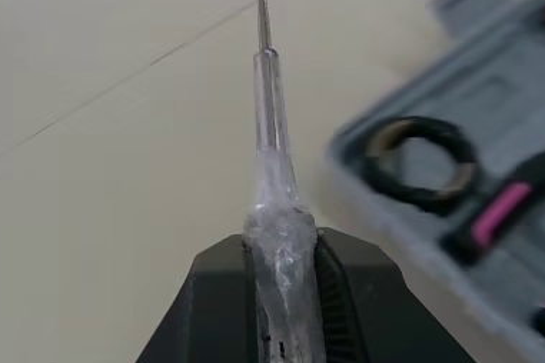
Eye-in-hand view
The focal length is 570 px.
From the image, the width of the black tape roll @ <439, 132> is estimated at 4 centimeters.
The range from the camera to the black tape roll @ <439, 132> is 22 centimeters.
